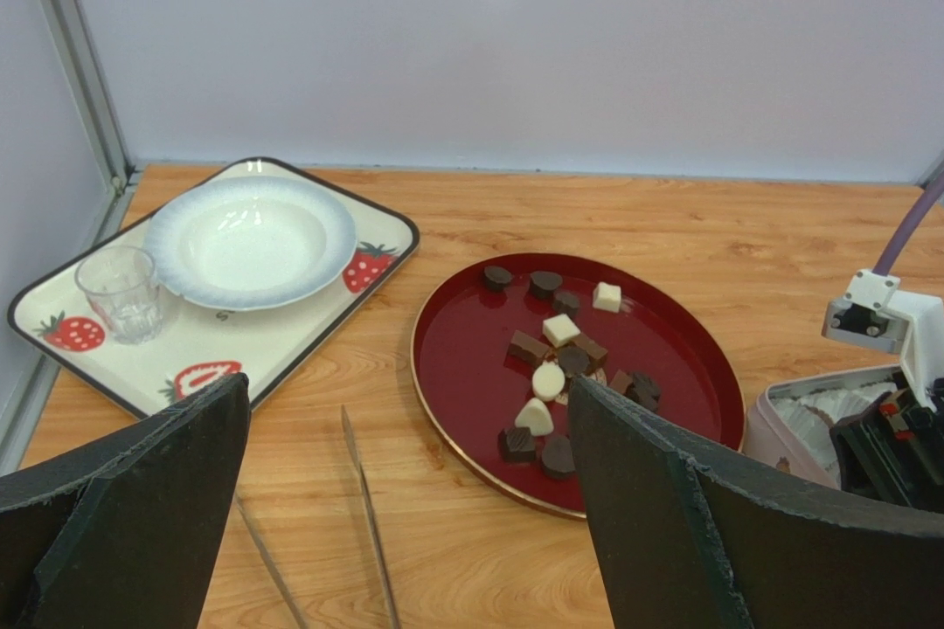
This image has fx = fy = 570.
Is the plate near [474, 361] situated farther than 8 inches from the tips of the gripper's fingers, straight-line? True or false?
True
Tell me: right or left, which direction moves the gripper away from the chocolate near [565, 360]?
left
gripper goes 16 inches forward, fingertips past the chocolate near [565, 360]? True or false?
True
